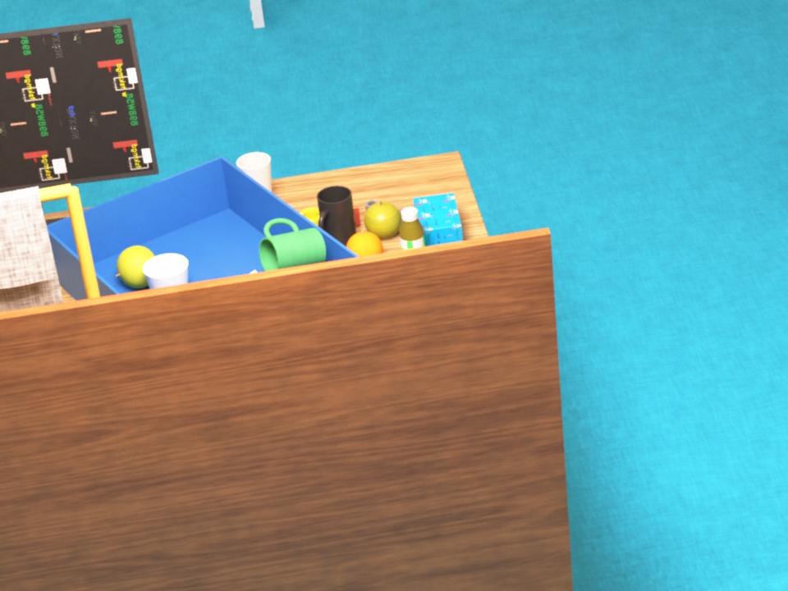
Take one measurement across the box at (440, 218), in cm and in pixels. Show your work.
True size: about 7.4 cm
Opposite edges: (420, 222), (458, 216)
Size in the image = sqrt((458 - 420)^2 + (222 - 216)^2) = 38 px
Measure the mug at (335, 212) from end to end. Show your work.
True size: about 10.8 cm
Opposite edges: (335, 185), (337, 240)
Size in the image = sqrt((337 - 335)^2 + (240 - 185)^2) = 55 px
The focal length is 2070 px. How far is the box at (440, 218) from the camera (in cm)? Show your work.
Depth = focal length * true size / size in the image = 2070 * 7.4 / 38 = 403.1 cm
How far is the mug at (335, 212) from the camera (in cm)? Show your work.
Depth = focal length * true size / size in the image = 2070 * 10.8 / 55 = 406.5 cm
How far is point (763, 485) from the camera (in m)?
4.282
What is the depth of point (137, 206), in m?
4.067
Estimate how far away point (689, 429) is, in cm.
446.2
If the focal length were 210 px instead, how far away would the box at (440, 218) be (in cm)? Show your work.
Depth = focal length * true size / size in the image = 210 * 7.4 / 38 = 40.9 cm
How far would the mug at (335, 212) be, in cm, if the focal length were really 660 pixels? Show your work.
Depth = focal length * true size / size in the image = 660 * 10.8 / 55 = 129.6 cm
